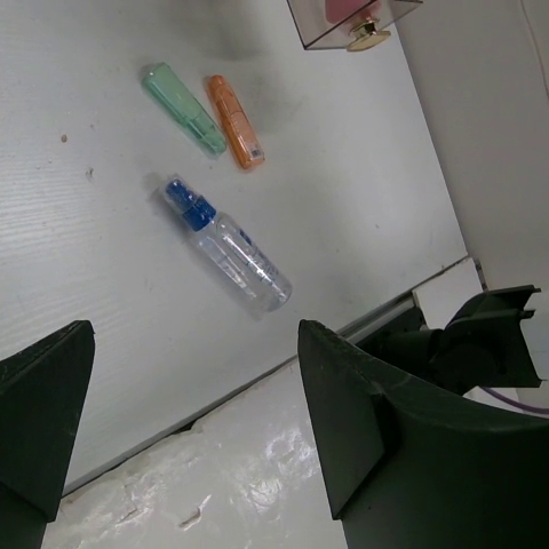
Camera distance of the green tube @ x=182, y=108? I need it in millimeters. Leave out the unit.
352

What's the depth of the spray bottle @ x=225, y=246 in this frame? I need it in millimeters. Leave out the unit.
337

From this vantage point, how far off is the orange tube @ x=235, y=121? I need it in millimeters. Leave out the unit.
384

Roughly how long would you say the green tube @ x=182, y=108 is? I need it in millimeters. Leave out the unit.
86

